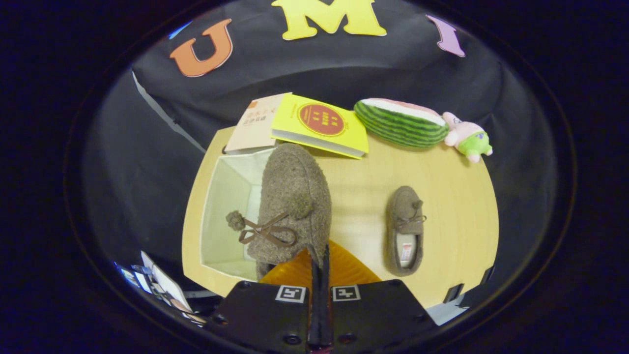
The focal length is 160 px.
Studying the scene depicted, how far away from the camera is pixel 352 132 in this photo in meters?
0.428

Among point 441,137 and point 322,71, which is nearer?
point 441,137

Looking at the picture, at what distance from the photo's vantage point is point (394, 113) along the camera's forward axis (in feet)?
1.120

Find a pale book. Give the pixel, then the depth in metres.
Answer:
(256, 123), 0.429 metres

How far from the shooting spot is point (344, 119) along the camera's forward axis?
442mm

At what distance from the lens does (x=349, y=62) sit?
40.7cm

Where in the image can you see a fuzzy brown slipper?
(290, 196)

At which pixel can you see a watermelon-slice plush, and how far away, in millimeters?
[401,123], 347 millimeters

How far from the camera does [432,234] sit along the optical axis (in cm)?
30.7

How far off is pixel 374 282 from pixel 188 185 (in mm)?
1039

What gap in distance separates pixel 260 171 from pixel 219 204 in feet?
0.440

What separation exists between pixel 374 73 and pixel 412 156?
389mm

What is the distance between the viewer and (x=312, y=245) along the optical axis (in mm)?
115

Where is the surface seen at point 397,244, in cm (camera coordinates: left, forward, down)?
(-16.4, 27.4, 15.7)

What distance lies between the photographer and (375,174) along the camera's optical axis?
41.3 centimetres

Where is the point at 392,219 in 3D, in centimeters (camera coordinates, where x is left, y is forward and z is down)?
(-16.1, 31.0, 10.2)

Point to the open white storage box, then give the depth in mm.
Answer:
(223, 212), 308 mm

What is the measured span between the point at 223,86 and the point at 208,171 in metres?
0.432

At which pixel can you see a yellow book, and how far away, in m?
(322, 125), 0.395 m

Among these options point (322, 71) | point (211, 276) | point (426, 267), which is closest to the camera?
point (426, 267)

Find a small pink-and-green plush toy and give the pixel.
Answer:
(467, 137)

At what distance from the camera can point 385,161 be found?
1.402 ft

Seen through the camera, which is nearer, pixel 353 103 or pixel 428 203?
pixel 428 203
